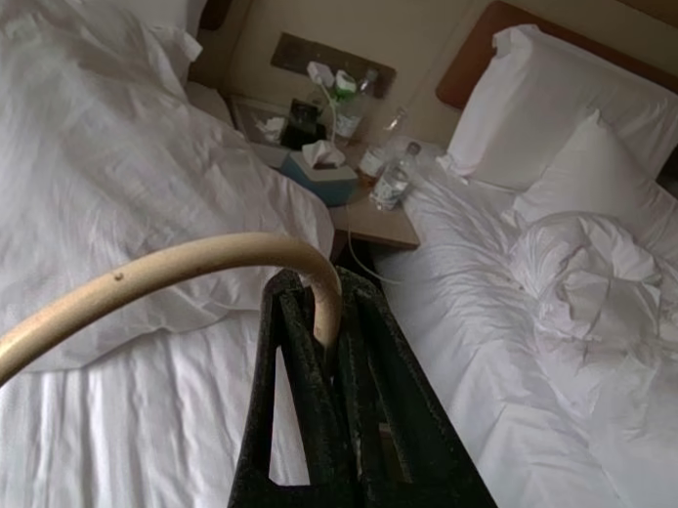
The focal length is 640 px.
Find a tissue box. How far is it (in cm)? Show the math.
Pixel: (332, 181)
Edges: (291, 152), (351, 196)
Size in pixels = sqrt((351 - 291)**2 + (196 - 152)**2) = 74 px
True size ~ 18.4 cm
Distance from the camera = focal length * true size / size in pixels = 640 * 18.4 / 74 = 159.1 cm
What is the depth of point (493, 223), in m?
1.665
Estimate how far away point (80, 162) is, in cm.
78.5
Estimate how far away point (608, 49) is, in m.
1.792
